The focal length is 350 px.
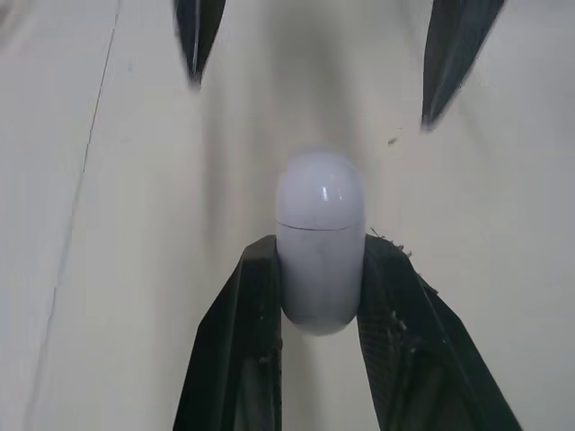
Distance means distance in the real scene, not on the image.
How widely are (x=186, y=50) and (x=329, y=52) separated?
0.637ft

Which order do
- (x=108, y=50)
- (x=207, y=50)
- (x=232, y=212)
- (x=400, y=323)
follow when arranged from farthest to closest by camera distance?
(x=108, y=50), (x=232, y=212), (x=207, y=50), (x=400, y=323)

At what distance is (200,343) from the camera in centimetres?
6.3

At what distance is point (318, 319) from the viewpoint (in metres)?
0.077

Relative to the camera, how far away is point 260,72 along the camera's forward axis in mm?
275

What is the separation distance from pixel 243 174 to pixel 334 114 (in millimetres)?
79

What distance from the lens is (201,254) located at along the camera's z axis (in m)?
0.218

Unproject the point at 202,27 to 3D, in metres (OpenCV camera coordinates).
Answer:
(-0.027, -0.060, 0.110)

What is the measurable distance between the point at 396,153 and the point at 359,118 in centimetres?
3.8

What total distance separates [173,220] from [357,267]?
17.8 cm

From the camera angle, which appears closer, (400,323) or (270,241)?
(400,323)

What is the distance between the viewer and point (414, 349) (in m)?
0.060

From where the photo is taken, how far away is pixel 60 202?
246 millimetres

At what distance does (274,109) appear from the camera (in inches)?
10.23

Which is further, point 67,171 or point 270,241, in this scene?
point 67,171

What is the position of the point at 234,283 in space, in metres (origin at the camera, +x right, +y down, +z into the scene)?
(-0.010, 0.013, 0.070)

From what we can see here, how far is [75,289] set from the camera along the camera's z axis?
8.49 inches

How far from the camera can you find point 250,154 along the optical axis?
0.247 m

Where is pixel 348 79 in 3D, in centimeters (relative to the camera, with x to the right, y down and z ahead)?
(4.6, -10.3, 26.3)

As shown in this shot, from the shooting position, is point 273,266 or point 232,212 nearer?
point 273,266

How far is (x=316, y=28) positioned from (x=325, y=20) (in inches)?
0.47

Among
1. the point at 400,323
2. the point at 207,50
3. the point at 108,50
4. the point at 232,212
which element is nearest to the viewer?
the point at 400,323
